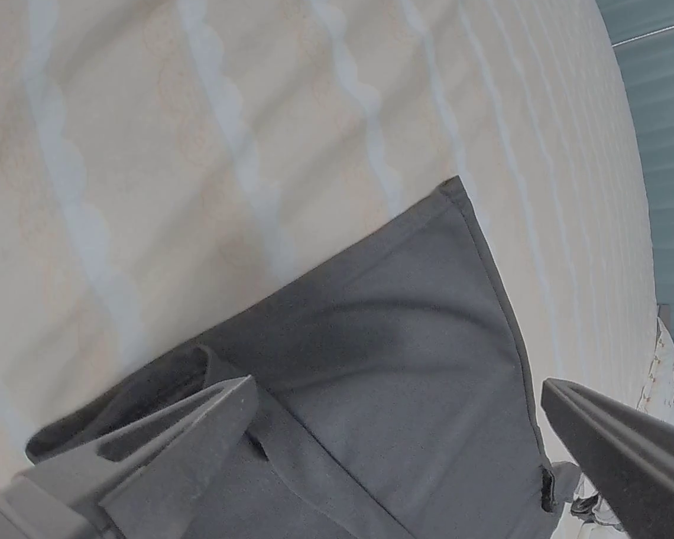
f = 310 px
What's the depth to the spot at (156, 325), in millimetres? Around 127 mm.
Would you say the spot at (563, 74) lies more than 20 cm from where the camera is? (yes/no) Yes
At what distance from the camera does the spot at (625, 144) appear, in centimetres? The spot at (625, 144) sits about 54.6 cm away.
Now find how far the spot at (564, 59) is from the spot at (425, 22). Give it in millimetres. I'd say 350 mm.
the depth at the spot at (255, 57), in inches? 5.4 in or so.
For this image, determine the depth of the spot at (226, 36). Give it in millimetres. It's about 128 mm away.
